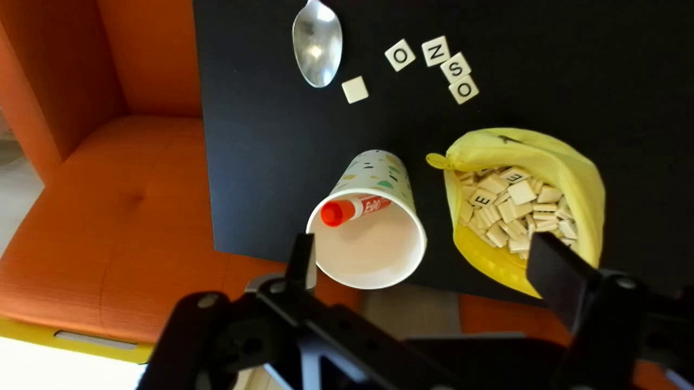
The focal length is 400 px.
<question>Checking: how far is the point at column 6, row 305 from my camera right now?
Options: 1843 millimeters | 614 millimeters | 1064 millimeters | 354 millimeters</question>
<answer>614 millimeters</answer>
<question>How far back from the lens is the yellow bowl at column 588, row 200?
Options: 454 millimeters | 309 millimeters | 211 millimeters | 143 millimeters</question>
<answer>309 millimeters</answer>
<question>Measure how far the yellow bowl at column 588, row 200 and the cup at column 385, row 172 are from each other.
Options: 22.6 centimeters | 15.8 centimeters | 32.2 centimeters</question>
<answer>15.8 centimeters</answer>
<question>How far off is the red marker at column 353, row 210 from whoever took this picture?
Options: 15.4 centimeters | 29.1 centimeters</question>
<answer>29.1 centimeters</answer>
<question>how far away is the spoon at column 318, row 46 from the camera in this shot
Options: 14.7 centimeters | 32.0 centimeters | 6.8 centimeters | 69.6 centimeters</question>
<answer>32.0 centimeters</answer>
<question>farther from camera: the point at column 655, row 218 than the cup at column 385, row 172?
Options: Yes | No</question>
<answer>Yes</answer>
